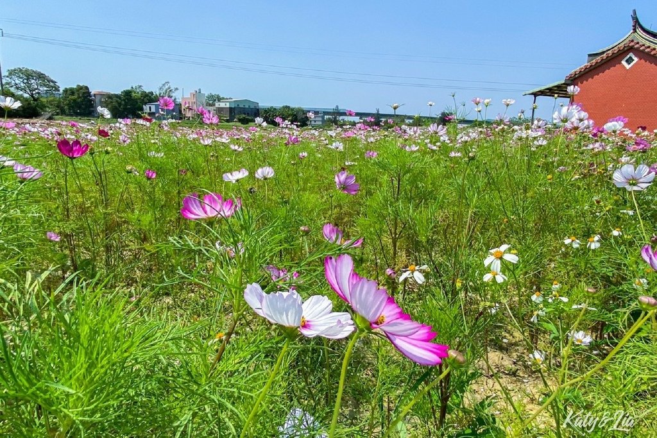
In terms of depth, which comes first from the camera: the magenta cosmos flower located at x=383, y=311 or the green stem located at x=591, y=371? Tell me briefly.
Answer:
The magenta cosmos flower, by the look of it.
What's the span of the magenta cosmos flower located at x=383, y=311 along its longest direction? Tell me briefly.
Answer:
Somewhere around 3.5 inches.
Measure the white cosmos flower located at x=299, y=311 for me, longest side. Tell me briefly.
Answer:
It's 2.7 inches long.
